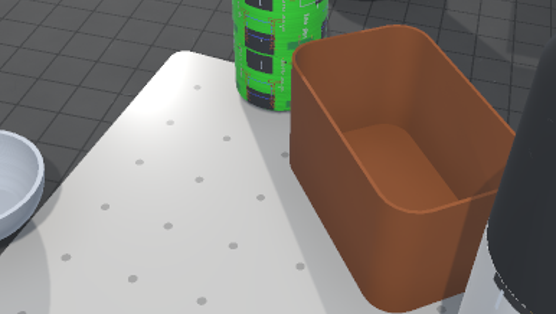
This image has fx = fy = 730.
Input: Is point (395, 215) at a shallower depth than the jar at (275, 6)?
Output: yes
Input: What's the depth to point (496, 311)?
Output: 26.8 centimeters from the camera.
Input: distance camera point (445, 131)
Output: 49.1 centimeters or so.
